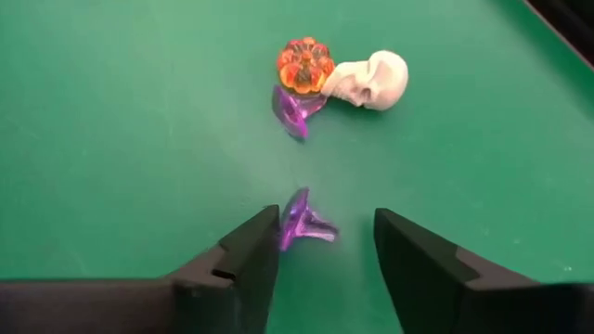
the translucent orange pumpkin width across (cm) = 2.3
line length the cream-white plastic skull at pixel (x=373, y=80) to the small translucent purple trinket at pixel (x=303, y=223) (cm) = 6.1
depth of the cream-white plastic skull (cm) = 11.6
